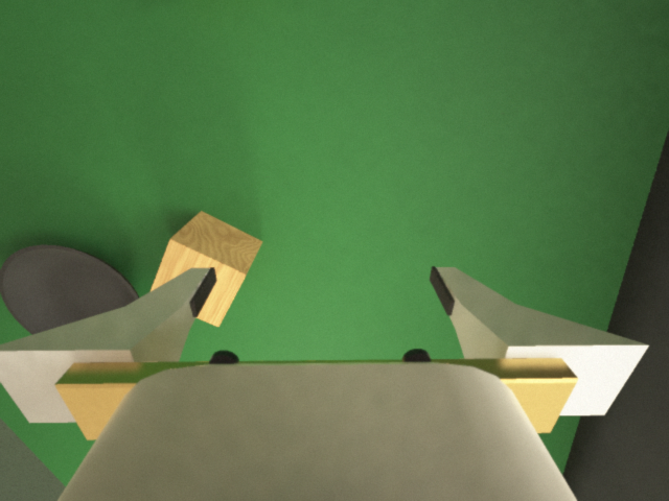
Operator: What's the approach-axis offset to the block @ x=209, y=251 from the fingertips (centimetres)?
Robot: Around 8.4 cm
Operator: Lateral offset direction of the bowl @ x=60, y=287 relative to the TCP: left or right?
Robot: Left
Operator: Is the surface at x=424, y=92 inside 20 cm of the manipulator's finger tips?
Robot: Yes
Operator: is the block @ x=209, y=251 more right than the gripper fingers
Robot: No
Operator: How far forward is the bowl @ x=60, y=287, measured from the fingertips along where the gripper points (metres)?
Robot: Around 0.126 m
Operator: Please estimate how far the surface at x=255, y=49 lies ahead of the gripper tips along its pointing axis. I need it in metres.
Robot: Around 0.127 m
